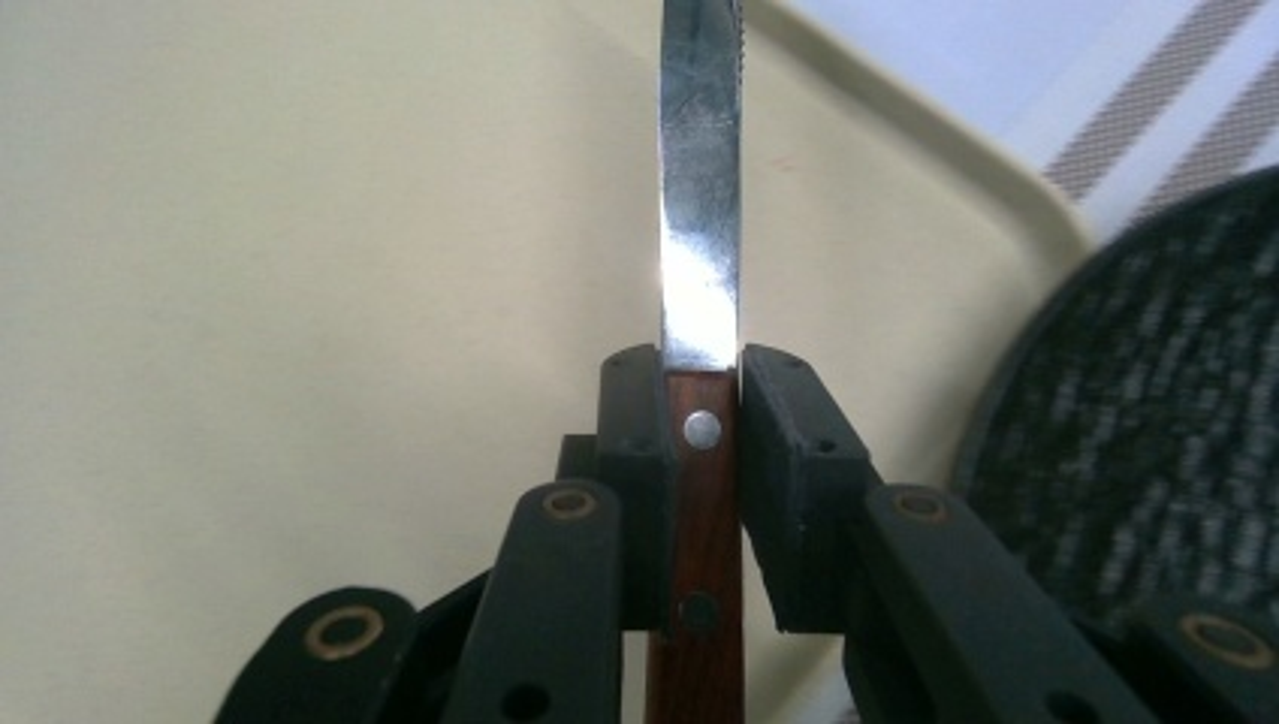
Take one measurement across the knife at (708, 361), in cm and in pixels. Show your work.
True span ≈ 1.1 cm
Edges: (662, 361), (734, 361)
Apparent span = 734 − 662 = 72 px
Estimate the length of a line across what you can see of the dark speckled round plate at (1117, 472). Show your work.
True span ≈ 7.3 cm
Edges: (1116, 242), (1116, 610)
Apparent span = 610 − 242 = 368 px
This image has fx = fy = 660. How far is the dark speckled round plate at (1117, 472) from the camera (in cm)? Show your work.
Depth = focal length × true span / apparent span = 660 × 7.3 / 368 = 13.1 cm
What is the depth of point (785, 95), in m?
0.173
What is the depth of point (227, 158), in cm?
18.1
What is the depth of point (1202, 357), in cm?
13.3
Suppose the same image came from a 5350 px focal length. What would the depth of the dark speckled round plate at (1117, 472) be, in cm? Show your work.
Depth = focal length × true span / apparent span = 5350 × 7.3 / 368 = 106.1 cm
